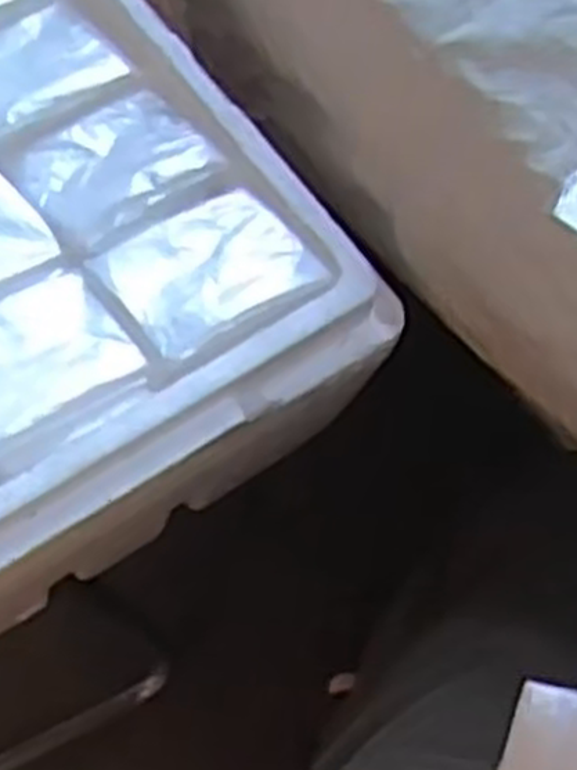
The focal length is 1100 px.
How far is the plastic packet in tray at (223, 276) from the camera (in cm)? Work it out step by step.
Opposite edges: (131, 313), (285, 223)
True size ≈ 7.6 cm
Size in the image = √((285 - 131)² + (313 - 223)²) = 178 px
Depth = focal length × true size / size in the image = 1100 × 7.6 / 178 = 47.0 cm
